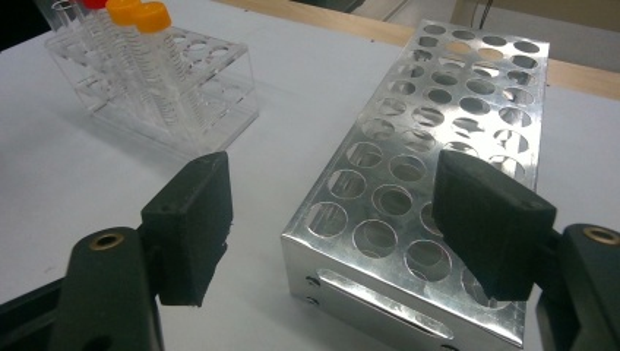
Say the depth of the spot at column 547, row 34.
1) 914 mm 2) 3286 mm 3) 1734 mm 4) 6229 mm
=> 3
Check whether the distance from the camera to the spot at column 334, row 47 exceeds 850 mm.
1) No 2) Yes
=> 1
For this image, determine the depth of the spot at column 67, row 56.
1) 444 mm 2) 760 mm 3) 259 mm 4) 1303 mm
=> 3
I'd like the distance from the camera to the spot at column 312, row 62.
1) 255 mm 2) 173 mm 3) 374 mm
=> 3
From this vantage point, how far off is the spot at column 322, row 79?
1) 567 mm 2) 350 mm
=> 2
